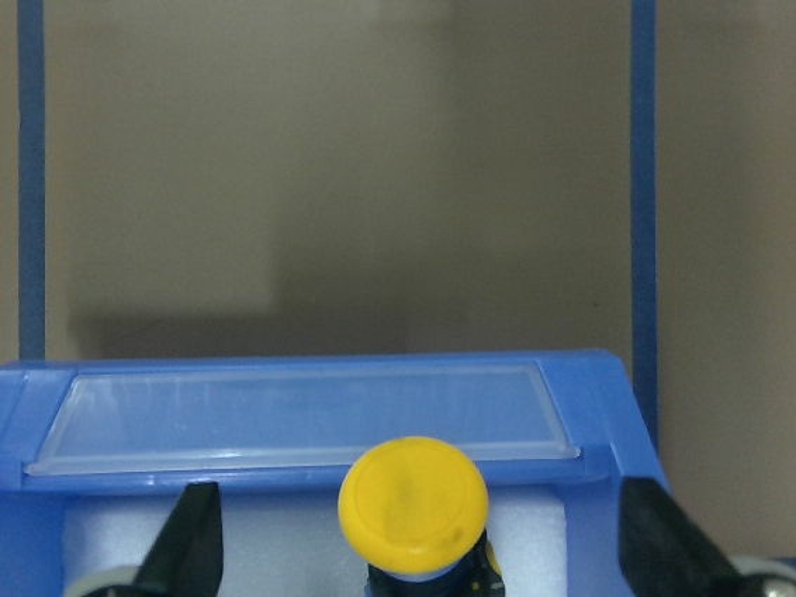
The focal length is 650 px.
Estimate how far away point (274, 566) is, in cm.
22.3
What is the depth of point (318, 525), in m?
0.224
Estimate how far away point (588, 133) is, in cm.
26.0
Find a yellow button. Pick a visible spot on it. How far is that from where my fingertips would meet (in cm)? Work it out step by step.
Where the fingertips would meet: at (414, 495), depth ≈ 16.0 cm
Yellow button: at (414, 494), depth ≈ 16.7 cm
Forward = object depth - fingertip depth = 16.7 - 16.0 = 0.7 cm
Right of the fingertips ≈ 0.0 cm
Down from the fingertips ≈ 0.2 cm
Distance = sqrt(forward^2 + right^2 + down^2) = sqrt(0.7^2 + 0.0^2 + 0.2^2) = 0.7 cm
